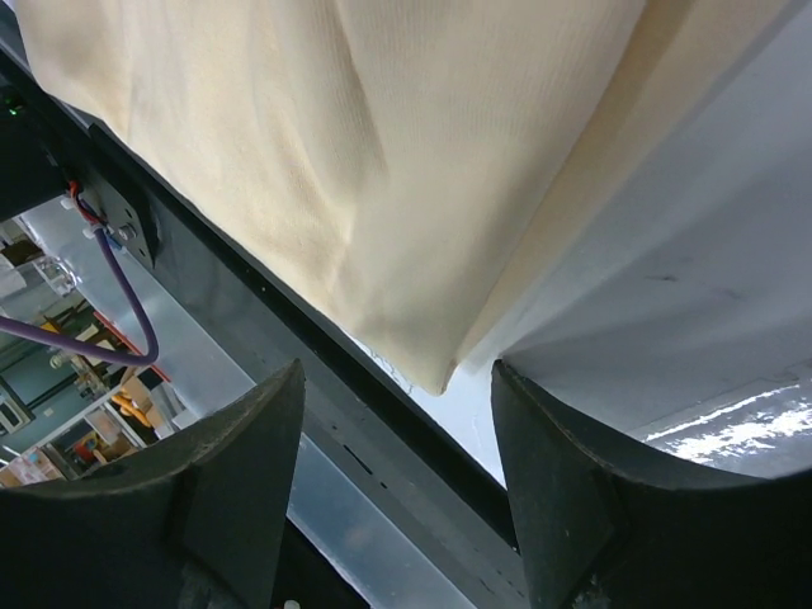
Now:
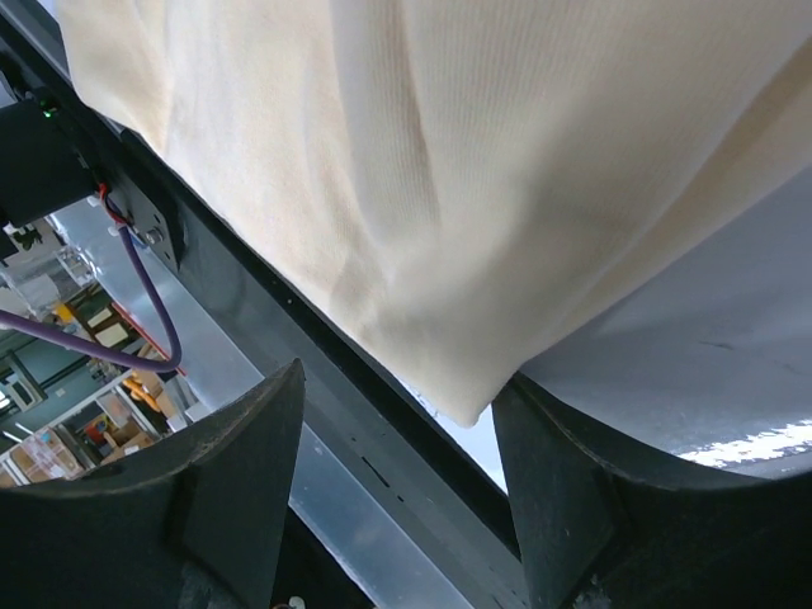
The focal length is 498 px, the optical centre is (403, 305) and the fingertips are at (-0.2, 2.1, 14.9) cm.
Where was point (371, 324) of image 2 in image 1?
[334, 290]
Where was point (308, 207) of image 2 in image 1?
[264, 172]
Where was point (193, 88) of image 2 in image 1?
[148, 63]
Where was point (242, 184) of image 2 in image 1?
[201, 157]
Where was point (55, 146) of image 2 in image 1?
[22, 143]
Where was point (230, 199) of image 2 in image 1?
[191, 176]
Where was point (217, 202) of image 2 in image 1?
[180, 181]
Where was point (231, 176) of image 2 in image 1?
[190, 151]
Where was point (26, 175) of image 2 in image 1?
out of view
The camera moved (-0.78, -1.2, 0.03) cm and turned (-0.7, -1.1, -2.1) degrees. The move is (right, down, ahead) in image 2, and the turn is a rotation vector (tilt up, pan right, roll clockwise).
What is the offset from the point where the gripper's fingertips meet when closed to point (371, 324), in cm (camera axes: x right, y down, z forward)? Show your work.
In image 1: (334, 290)
Lens distortion: small
Without the rotation = (334, 290) rotated by (0.7, 1.1, 2.1) degrees = (344, 282)
Disparity in y = 282 - 324 = -42 px
Pixels from centre = 282 - 305 = -23 px
Depth = (focal length * move down - pixels from centre * move ahead) / disparity = (498 * (-1.2) - (-23) * 0.03) / (-42) = (-597.6 - (-0.69)) / (-42) = -596.91 / (-42) = 14.2 cm
Right of the camera = (x - centre x) * depth / focal length = (371 - 403) * 14.2 / 498 = -0.9 cm
Down from the camera = (y - centre y) * depth / focal length = (324 - 305) * 14.2 / 498 = 0.5 cm
From the fingertips = (right, down, depth) - fingertips = (-0.9, 0.5, 14.2) - (-0.2, 2.1, 14.9) = (-0.7, -1.6, -0.7) cm
Would the fingertips close on that exact spot? maybe
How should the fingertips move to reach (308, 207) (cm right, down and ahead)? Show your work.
In image 1: (264, 172)
Lens distortion: small
Without the rotation = (264, 172) rotated by (0.7, 1.1, 2.1) degrees = (279, 161)
Disparity in y = 161 - 207 = -46 px
Pixels from centre = 161 - 305 = -144 px
Depth = (focal length * move down - pixels from centre * move ahead) / disparity = (498 * (-1.2) - (-144) * 0.03) / (-46) = (-597.6 - (-4.32)) / (-46) = -593.28 / (-46) = 12.9 cm
Right of the camera = (x - centre x) * depth / focal length = (308 - 403) * 12.9 / 498 = -2.5 cm
Down from the camera = (y - centre y) * depth / focal length = (207 - 305) * 12.9 / 498 = -2.5 cm
From the fingertips = (right, down, depth) - fingertips = (-2.5, -2.5, 12.9) - (-0.2, 2.1, 14.9) = (-2.3, -4.6, -2.0) cm
Would the fingertips close on that exact spot? no
